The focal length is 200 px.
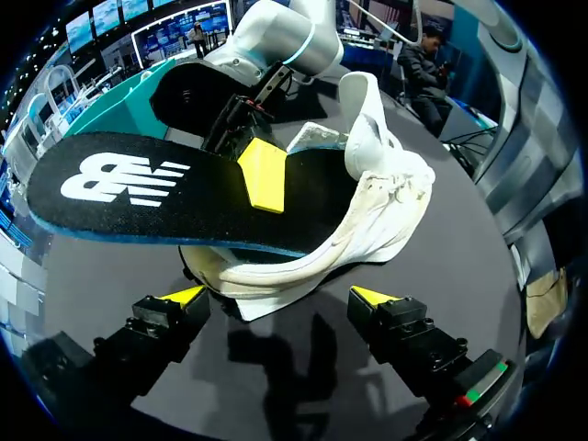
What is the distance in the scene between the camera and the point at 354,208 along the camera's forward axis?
0.360 feet

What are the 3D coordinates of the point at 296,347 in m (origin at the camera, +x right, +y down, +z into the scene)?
(0.007, 0.118, 0.152)

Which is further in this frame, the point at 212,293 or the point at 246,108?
the point at 212,293

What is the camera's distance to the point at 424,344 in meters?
0.046

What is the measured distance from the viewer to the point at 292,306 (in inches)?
6.81

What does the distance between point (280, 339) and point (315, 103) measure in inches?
17.26

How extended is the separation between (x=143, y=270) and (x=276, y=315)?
6.69 inches

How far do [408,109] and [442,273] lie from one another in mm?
1630

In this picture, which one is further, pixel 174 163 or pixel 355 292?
pixel 355 292

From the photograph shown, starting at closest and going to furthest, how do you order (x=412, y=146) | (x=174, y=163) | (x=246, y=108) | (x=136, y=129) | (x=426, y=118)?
(x=174, y=163) → (x=246, y=108) → (x=136, y=129) → (x=412, y=146) → (x=426, y=118)

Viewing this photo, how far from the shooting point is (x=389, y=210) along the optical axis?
0.485 ft

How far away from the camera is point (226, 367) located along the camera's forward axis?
139 millimetres

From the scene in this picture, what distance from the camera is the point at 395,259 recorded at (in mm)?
194

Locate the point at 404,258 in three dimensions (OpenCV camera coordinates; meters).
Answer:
(0.135, 0.045, 0.194)

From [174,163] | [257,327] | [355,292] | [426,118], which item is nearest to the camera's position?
[174,163]

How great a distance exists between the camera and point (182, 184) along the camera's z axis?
7.2 centimetres

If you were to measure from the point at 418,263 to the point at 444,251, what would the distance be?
0.053 m

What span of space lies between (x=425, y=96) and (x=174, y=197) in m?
1.679

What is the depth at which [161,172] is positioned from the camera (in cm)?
6.5

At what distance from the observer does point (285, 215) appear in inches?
4.25

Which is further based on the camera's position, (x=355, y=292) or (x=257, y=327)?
(x=257, y=327)

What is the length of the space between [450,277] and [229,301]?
0.874 feet

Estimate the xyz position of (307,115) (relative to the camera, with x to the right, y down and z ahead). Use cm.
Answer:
(3.8, -20.8, 34.6)
